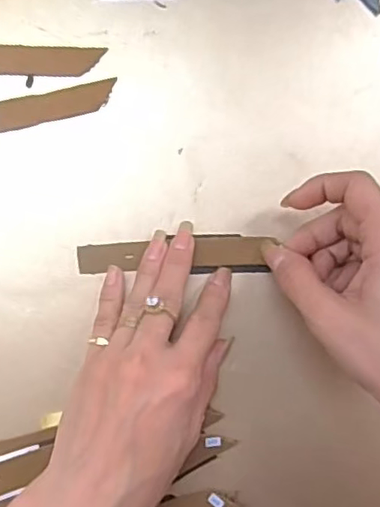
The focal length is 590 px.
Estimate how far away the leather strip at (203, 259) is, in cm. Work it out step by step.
Edge pixels: (76, 255), (263, 252)
Physical size ≈ 10.7 cm
Size in pixels = √((263 − 76)² + (255 − 252)²) = 187 px
Depth = focal length × physical size / size in pixels = 590 × 10.7 / 187 = 33.8 cm
